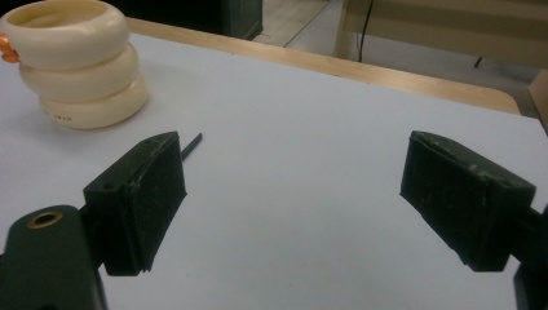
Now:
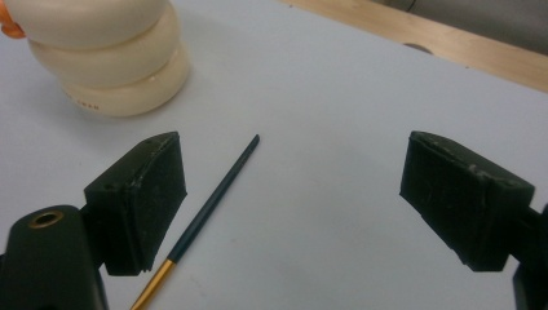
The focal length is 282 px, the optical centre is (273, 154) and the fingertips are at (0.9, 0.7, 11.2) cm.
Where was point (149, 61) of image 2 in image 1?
[113, 81]
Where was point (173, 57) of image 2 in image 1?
[134, 83]
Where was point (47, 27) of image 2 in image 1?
[36, 51]
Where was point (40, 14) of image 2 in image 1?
[32, 42]
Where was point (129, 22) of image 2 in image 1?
[98, 49]
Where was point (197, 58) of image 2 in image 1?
[154, 88]
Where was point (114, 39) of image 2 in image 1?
[86, 61]
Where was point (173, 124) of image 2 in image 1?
[134, 133]
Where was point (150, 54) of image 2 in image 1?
[114, 77]
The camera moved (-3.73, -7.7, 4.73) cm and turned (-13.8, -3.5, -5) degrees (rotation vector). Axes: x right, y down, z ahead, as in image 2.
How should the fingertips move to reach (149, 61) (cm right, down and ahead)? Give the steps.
In image 1: (113, 81)
Lens distortion: small
With the camera's turn undone = (113, 81) rotated by (13.8, 3.5, 5) degrees = (130, -8)
Shift in y = -8 - 61 = -69 px
Pixels from centre = -8 - 154 = -162 px
Depth = (focal length * move down - pixels from centre * move ahead) / shift = (282 * (-7.7) - (-162) * 4.73) / (-69) = (-2171.4 - (-766.26)) / (-69) = -1405.14 / (-69) = 20.4 cm
Right of the camera = (x - centre x) * depth / focal length = (149 - 273) * 20.4 / 282 = -9.0 cm
Down from the camera = (y - centre y) * depth / focal length = (61 - 154) * 20.4 / 282 = -6.7 cm
From the fingertips = (right, down, depth) - fingertips = (-9.0, -6.7, 20.4) - (0.9, 0.7, 11.2) = (-9.9, -7.4, 9.2) cm
Between the fingers? no
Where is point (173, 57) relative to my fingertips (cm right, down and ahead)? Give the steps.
In image 1: (134, 83)
Lens distortion: small
With the camera's turn undone = (134, 83) rotated by (13.8, 3.5, 5) degrees = (152, -5)
Shift in y = -5 - 57 = -62 px
Pixels from centre = -5 - 154 = -159 px
Depth = (focal length * move down - pixels from centre * move ahead) / shift = (282 * (-7.7) - (-159) * 4.73) / (-62) = (-2171.4 - (-752.07)) / (-62) = -1419.33 / (-62) = 22.9 cm
Right of the camera = (x - centre x) * depth / focal length = (173 - 273) * 22.9 / 282 = -8.1 cm
Down from the camera = (y - centre y) * depth / focal length = (57 - 154) * 22.9 / 282 = -7.9 cm
From the fingertips = (right, down, depth) - fingertips = (-8.1, -7.9, 22.9) - (0.9, 0.7, 11.2) = (-9.0, -8.6, 11.7) cm
Between the fingers? no
